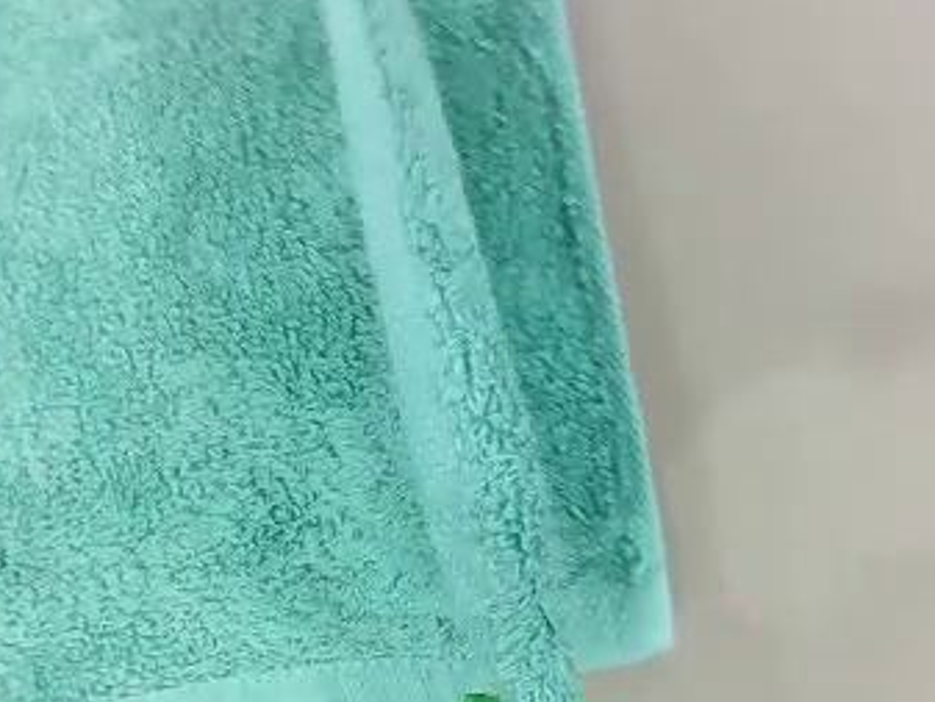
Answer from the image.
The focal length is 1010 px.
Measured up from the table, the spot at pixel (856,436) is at 0.0 cm.
